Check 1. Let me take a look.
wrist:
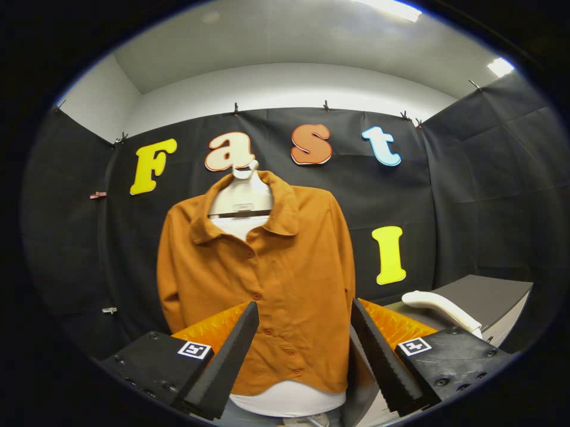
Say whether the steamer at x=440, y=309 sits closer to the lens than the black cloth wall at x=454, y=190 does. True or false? true
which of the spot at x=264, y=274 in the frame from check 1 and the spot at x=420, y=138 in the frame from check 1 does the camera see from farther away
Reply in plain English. The spot at x=420, y=138 in the frame from check 1 lies farther out.
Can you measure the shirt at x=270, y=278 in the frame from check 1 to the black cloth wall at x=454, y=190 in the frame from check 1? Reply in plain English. approx 1141 millimetres
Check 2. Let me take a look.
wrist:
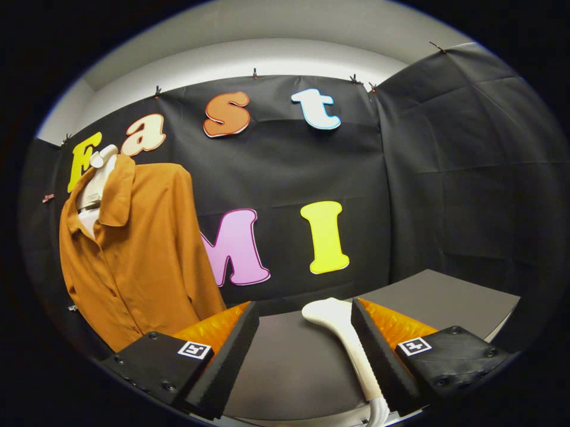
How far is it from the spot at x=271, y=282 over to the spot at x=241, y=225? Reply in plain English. Around 274 millimetres.
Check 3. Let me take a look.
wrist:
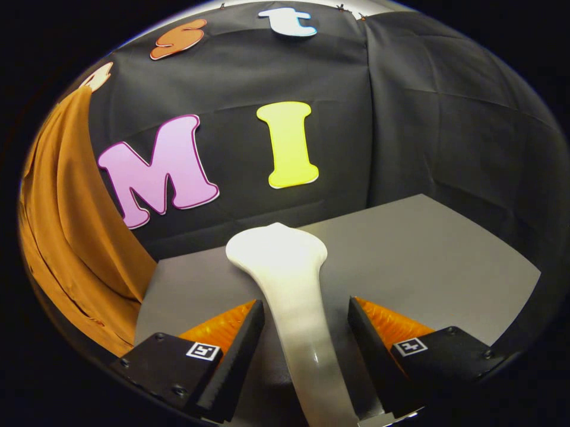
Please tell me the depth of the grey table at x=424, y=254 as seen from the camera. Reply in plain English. 172 millimetres or so.
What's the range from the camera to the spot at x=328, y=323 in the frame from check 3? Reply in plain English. That's 130 millimetres.
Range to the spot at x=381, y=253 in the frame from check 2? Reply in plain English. Around 851 millimetres.
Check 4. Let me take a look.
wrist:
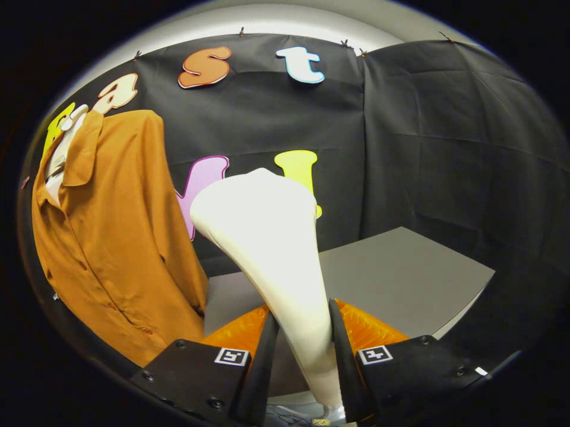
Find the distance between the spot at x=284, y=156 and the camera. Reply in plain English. Its depth is about 722 millimetres.
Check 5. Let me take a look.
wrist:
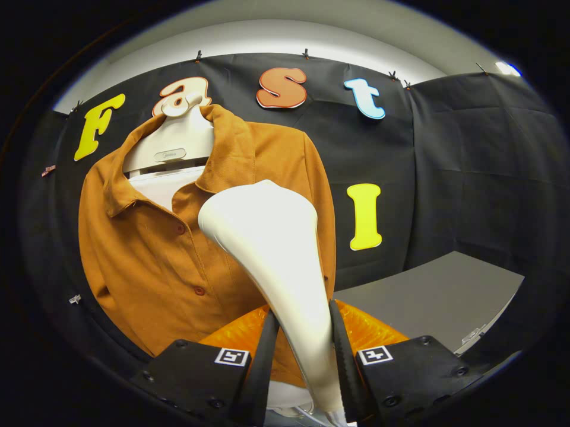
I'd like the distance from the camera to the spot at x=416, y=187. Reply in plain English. Maybe 897 millimetres.
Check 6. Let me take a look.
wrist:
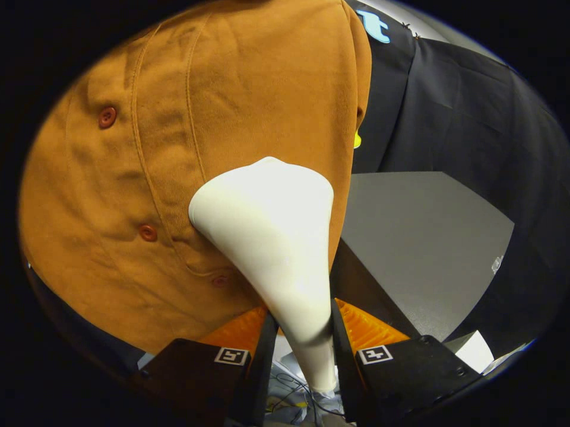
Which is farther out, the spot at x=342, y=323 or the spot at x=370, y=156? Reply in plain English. The spot at x=370, y=156 is further.
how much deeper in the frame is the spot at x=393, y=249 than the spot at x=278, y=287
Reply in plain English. Roughly 91 millimetres.
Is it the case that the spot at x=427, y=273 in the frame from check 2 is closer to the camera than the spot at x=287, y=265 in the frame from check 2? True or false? true
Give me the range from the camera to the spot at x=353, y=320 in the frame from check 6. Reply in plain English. Somewhere near 93 millimetres.
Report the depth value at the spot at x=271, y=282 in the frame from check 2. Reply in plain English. The spot at x=271, y=282 in the frame from check 2 sits about 703 millimetres away.
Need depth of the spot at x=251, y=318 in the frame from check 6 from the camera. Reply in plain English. Looks like 104 millimetres.
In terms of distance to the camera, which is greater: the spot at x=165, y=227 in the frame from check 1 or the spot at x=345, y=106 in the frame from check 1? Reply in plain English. The spot at x=345, y=106 in the frame from check 1, by depth.
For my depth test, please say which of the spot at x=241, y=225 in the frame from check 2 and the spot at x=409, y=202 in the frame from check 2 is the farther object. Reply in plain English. the spot at x=409, y=202 in the frame from check 2
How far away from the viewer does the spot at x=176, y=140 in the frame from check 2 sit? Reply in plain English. Roughly 652 millimetres from the viewpoint.
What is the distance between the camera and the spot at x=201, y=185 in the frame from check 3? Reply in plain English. It's roughly 547 millimetres from the lens.
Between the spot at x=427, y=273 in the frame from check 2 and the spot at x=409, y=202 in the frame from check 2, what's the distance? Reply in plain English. Somewhere around 545 millimetres.
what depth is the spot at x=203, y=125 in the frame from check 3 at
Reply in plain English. 478 millimetres or so.
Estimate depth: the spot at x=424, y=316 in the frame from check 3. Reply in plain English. Depth: 107 millimetres.
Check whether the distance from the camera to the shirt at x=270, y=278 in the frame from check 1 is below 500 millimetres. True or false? true
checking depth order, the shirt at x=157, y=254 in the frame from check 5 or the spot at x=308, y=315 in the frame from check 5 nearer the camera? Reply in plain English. The spot at x=308, y=315 in the frame from check 5, I think.
